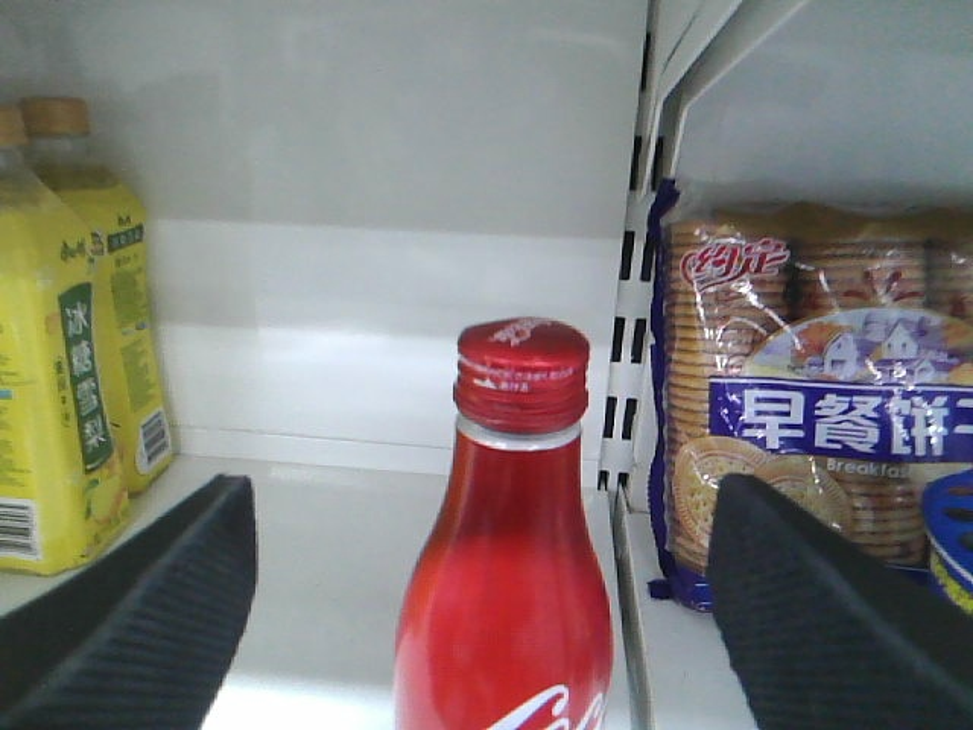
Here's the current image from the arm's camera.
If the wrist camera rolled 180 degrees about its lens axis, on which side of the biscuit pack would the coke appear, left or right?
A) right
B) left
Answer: A)
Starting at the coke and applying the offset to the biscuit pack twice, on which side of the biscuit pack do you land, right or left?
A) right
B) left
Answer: A)
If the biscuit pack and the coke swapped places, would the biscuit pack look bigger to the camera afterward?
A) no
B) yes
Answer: B)
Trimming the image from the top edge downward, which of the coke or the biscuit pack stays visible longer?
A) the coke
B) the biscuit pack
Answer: A)
